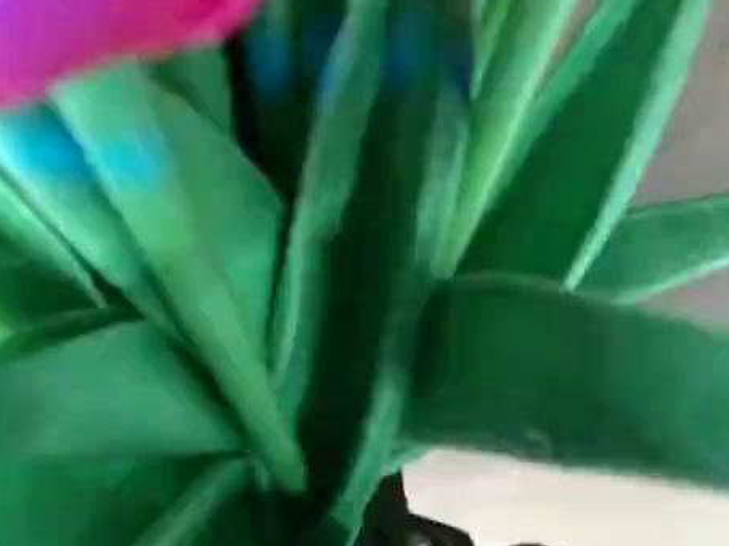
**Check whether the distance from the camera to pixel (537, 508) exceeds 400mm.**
no

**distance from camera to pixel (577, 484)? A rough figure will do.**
181mm

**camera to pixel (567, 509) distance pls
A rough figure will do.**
191mm

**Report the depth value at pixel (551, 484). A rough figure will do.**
182mm

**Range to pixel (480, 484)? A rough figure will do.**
185mm

